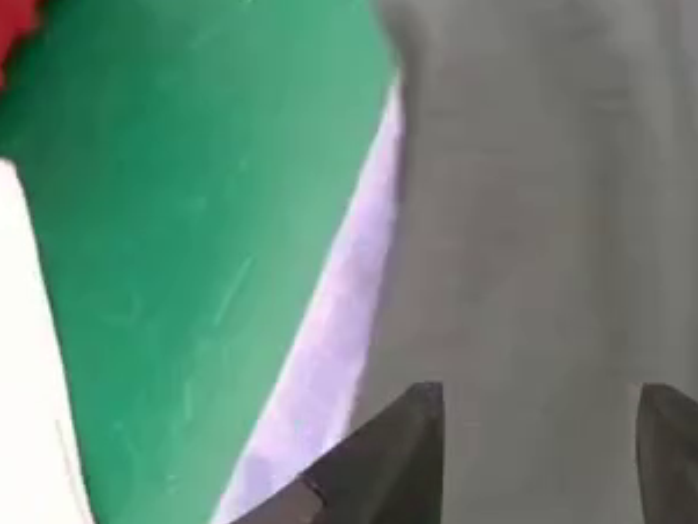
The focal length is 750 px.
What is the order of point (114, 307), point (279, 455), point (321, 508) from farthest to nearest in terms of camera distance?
1. point (114, 307)
2. point (279, 455)
3. point (321, 508)

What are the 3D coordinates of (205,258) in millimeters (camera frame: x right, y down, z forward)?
(-54, -1, 298)

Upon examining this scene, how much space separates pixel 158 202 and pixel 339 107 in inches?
3.24

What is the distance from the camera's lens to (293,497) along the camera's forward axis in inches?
2.80

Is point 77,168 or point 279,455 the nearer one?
point 279,455

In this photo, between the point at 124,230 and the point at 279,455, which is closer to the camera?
the point at 279,455

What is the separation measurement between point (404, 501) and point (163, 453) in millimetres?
211

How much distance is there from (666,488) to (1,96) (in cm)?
34.7

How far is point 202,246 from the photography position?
301mm

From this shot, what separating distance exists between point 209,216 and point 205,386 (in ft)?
0.227

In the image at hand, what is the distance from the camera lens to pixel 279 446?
0.752 ft

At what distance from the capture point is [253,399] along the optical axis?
269 millimetres

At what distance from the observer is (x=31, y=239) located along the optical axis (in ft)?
1.041

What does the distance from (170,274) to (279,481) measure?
0.106 m

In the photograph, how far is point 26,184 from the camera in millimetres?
333

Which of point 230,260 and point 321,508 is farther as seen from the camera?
point 230,260

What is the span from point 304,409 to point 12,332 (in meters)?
0.133

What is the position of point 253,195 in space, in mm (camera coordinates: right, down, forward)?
(-36, -26, 306)

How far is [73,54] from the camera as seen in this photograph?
0.360m

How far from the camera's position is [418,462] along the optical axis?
0.267 feet

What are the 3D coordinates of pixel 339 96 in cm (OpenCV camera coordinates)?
(-0.3, -6.9, 31.8)

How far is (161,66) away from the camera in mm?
345

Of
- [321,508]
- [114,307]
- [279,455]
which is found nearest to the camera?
[321,508]
